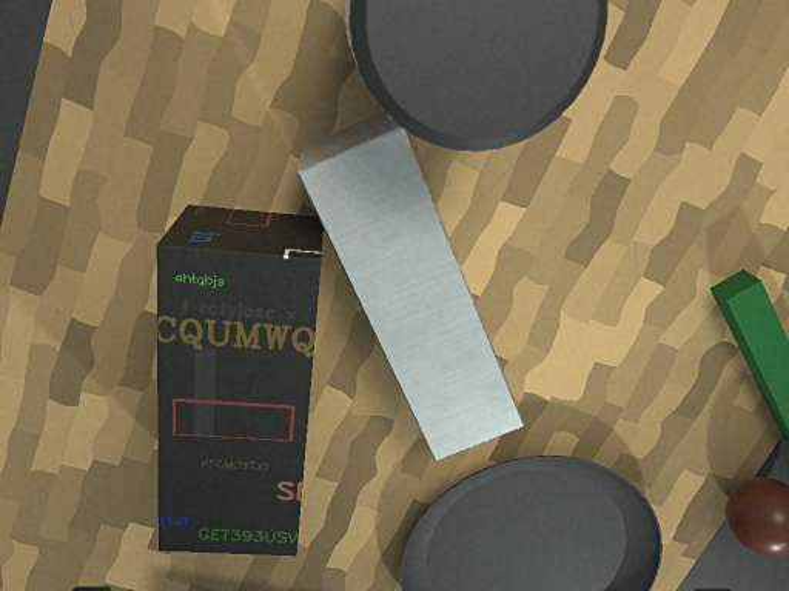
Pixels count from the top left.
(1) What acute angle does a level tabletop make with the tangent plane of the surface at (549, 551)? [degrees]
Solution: 0°
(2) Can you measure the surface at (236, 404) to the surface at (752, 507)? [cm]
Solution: 26.7 centimetres
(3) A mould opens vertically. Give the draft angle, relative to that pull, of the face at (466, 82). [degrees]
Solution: 90°
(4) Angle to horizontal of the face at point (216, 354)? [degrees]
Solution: 0°
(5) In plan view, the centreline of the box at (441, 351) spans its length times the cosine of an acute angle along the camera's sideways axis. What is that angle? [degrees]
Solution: 67°
